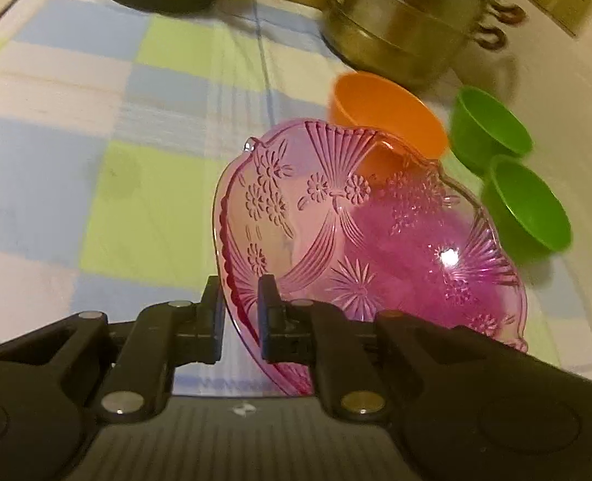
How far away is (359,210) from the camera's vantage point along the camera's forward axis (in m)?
0.234

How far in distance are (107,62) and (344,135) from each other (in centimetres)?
35.2

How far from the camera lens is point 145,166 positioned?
36.0 cm

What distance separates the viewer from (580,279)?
515 millimetres

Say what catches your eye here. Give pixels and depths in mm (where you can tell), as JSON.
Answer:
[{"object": "checked tablecloth", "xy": [34, 178], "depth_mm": 300}, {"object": "pink patterned glass plate", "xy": [363, 233]}]

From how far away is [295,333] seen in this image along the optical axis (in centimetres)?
10.0

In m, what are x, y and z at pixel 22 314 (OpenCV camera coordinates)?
(-0.189, 0.059, 0.240)

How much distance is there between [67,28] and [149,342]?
0.534 meters

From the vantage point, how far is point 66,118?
351 millimetres

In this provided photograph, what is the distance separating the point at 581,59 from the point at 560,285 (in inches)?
14.43

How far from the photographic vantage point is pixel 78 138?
344mm

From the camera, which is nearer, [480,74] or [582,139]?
[582,139]

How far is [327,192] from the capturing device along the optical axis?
0.746ft

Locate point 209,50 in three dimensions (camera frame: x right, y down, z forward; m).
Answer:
(-0.116, -0.261, 0.513)

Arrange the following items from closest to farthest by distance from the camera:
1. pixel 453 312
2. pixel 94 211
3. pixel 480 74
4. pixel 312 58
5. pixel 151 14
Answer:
pixel 453 312
pixel 94 211
pixel 151 14
pixel 312 58
pixel 480 74

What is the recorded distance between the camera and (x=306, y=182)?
0.222m

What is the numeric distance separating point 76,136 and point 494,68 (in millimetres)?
764
